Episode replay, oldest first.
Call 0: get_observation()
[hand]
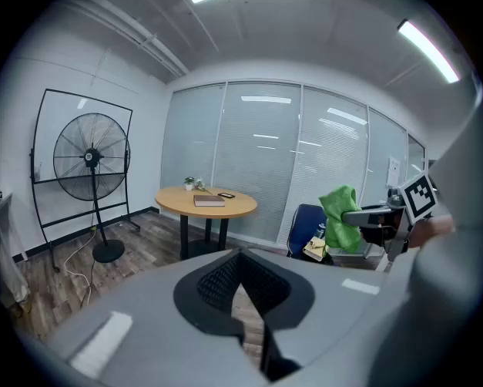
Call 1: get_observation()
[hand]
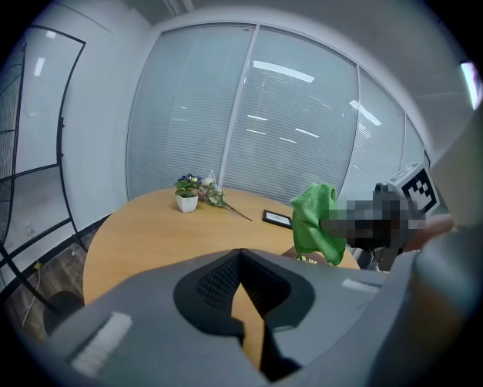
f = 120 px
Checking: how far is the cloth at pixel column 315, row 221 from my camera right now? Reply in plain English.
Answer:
The photo places the cloth at pixel column 315, row 221 at a depth of 17 cm.
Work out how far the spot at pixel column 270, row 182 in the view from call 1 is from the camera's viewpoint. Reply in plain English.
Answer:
Along the camera's viewing axis, the spot at pixel column 270, row 182 in the view from call 1 is 92 cm out.
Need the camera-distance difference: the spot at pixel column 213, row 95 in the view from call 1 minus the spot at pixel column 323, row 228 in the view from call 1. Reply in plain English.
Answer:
From the viewpoint, the spot at pixel column 213, row 95 in the view from call 1 is farther than the spot at pixel column 323, row 228 in the view from call 1 by approximately 57 cm.
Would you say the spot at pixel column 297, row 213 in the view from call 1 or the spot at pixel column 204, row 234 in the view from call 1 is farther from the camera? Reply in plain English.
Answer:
Seen from the camera, of the spot at pixel column 297, row 213 in the view from call 1 and the spot at pixel column 204, row 234 in the view from call 1 the further one is the spot at pixel column 204, row 234 in the view from call 1.
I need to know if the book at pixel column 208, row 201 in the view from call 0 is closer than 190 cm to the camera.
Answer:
Yes
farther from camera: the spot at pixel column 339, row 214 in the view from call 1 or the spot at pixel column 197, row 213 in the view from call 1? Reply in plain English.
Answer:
Of the spot at pixel column 339, row 214 in the view from call 1 and the spot at pixel column 197, row 213 in the view from call 1, the more distant from the viewpoint is the spot at pixel column 197, row 213 in the view from call 1.
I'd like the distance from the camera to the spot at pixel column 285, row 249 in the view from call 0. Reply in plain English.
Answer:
The distance between the lens and the spot at pixel column 285, row 249 in the view from call 0 is 157 cm.
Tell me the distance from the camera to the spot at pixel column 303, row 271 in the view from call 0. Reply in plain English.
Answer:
From the lens, the spot at pixel column 303, row 271 in the view from call 0 is about 6 cm away.
